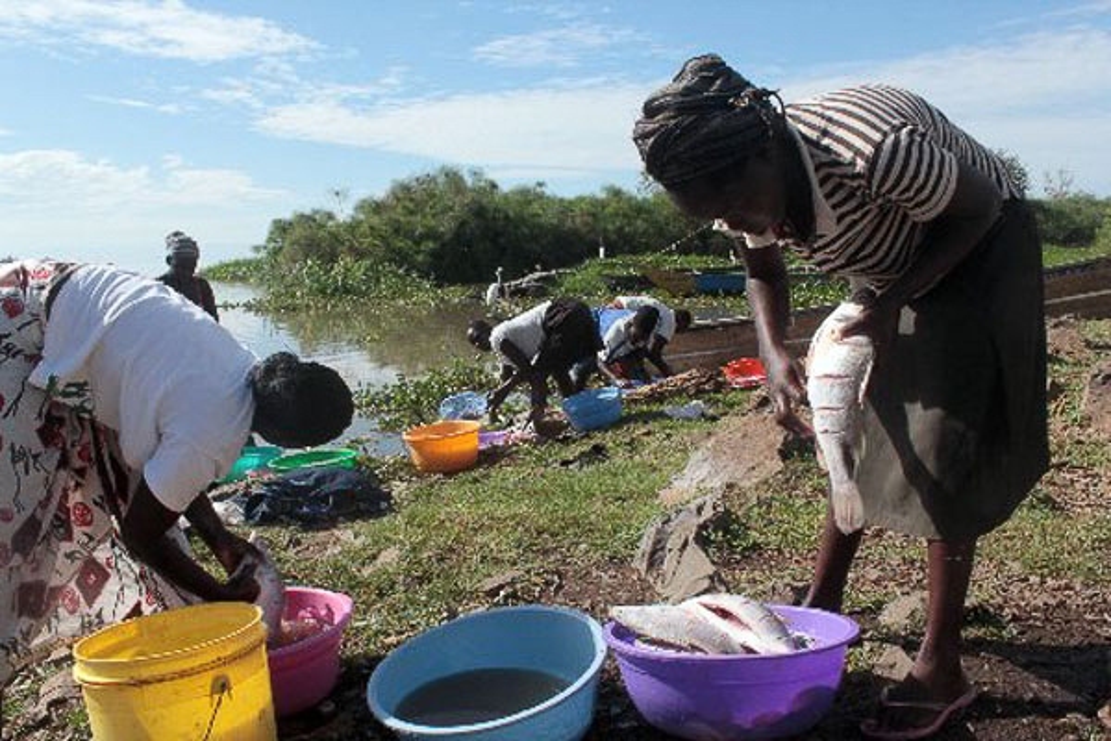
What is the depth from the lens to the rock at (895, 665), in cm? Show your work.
Opposite edges: (901, 647), (880, 677)
Physical size across the line of sight: about 10.3 cm
Size in pixels = sqrt((901 - 880)^2 + (677 - 647)^2) = 37 px
Focal length: about 1010 px
Distance = focal length * physical size / size in pixels = 1010 * 10.3 / 37 = 281.2 cm
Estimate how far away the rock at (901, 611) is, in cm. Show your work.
Opposite edges: (879, 622), (925, 594)
Physical size across the line of sight: about 16.9 cm
Size in pixels = sqrt((925 - 879)^2 + (622 - 594)^2) = 54 px
Distance = focal length * physical size / size in pixels = 1010 * 16.9 / 54 = 316.1 cm
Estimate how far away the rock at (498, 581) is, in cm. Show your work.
Opposite edges: (478, 590), (524, 570)
Physical size across the line of sight: about 18.9 cm
Size in pixels = sqrt((524 - 478)^2 + (590 - 570)^2) = 50 px
Distance = focal length * physical size / size in pixels = 1010 * 18.9 / 50 = 381.8 cm
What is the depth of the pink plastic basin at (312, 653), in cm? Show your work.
Opposite edges: (310, 587), (283, 718)
Physical size across the line of sight: about 38.3 cm
Size in pixels = sqrt((310 - 283)^2 + (718 - 587)^2) = 134 px
Distance = focal length * physical size / size in pixels = 1010 * 38.3 / 134 = 288.7 cm
